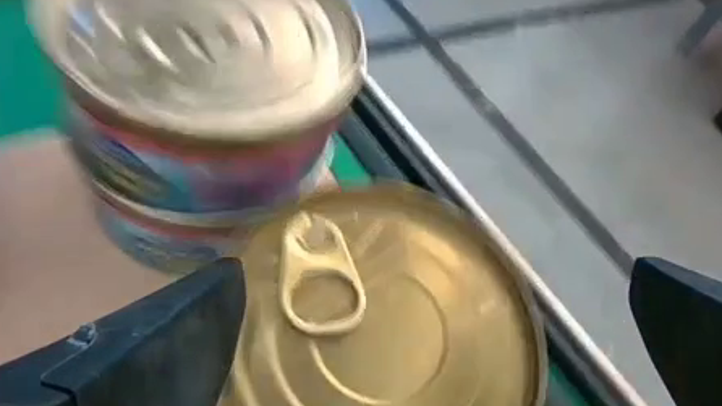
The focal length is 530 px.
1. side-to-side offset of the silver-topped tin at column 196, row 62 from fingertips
67 millimetres left
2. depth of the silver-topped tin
144 millimetres
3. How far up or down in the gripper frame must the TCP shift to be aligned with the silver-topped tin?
41 millimetres up
